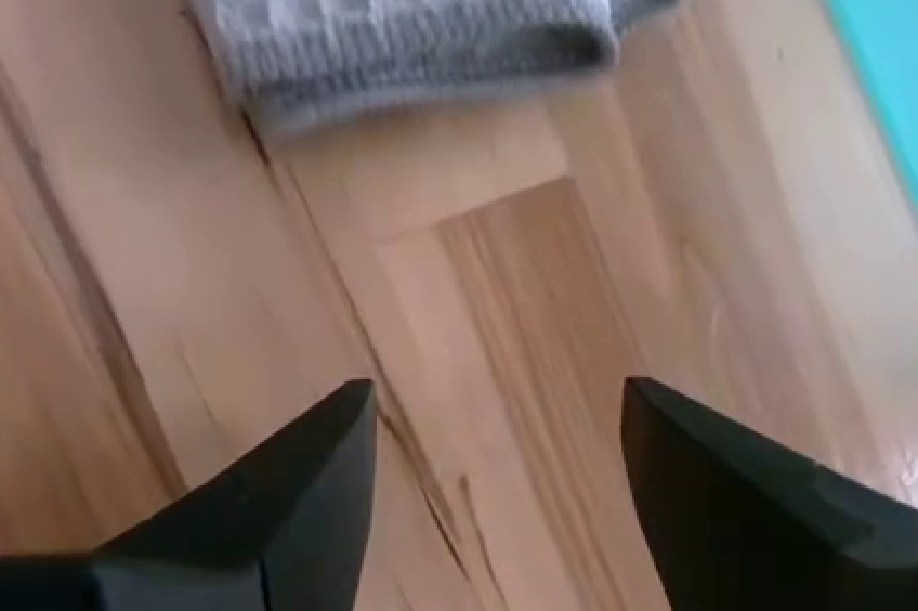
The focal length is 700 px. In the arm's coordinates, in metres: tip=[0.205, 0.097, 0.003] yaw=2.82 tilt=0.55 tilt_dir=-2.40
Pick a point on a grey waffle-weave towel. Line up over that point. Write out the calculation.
Grey waffle-weave towel: pixel (377, 1)
Where the gripper would land: (469, 402)
Error right in the picture ≈ -0.019 m
Error up in the picture ≈ 0.070 m
Picture right, in the arm's axes = (cos(yaw), sin(yaw)) = (cos(2.82), sin(2.82)) = (-0.949, 0.316)
Picture up, in the arm's axes = (-sin(yaw), cos(yaw)) = (-0.316, -0.949)
Move = error right × picture right + error up × picture up = -0.019 × (-0.949, 0.316) + 0.070 × (-0.316, -0.949) = (-0.004, -0.072) m
New position = tip + move = (0.205, 0.097) + (-0.004, -0.072) = (0.201, 0.025) m
Length of the move = √((-0.004)² + (-0.072)²) = 0.072 m
Already lined up (within 0.02 m)? 0.072 ≥ 0.02, so no
